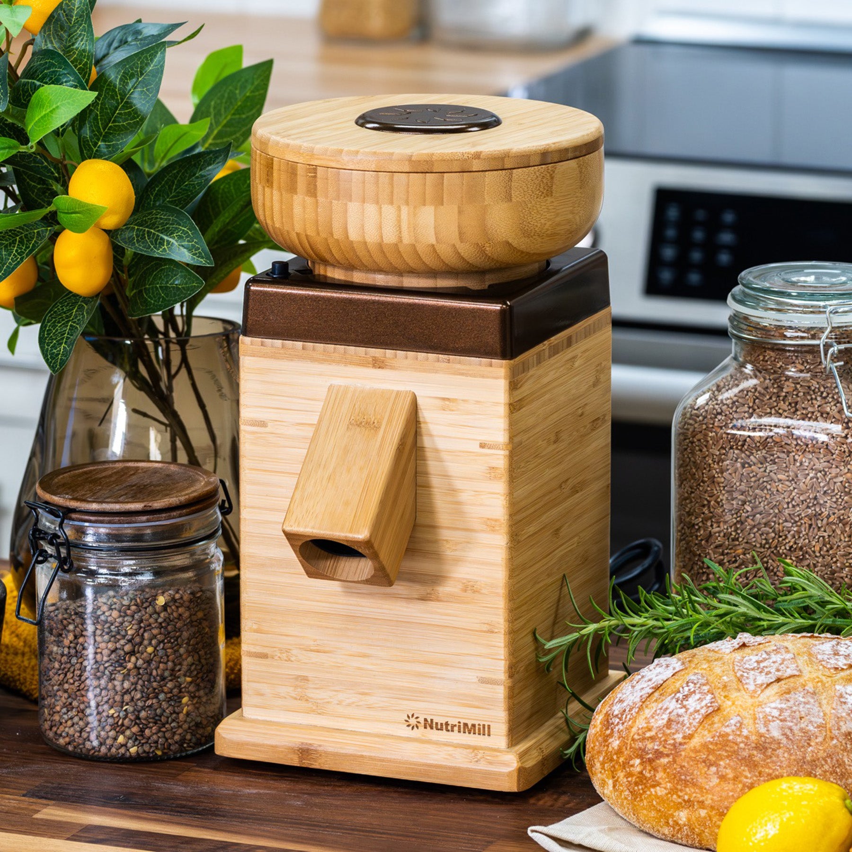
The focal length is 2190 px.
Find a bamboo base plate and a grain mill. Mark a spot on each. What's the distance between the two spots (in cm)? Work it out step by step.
Bamboo base plate: at (403, 749), depth ~ 118.8 cm
Grain mill: at (421, 437), depth ~ 115.4 cm
Gap across the image ~ 17.0 cm
Depth gap = 118.8 - 115.4 = 3.4 cm
Distance = sqrt(gap across the image**2 + depth gap**2) = sqrt(17.0**2 + 3.4**2) = 17.3 cm
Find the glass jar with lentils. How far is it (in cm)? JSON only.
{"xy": [128, 607], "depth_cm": 119.9}
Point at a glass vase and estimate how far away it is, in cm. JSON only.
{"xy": [142, 421], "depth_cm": 130.3}
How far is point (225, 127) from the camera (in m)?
1.369
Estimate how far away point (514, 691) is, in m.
1.175
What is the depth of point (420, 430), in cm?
115.3
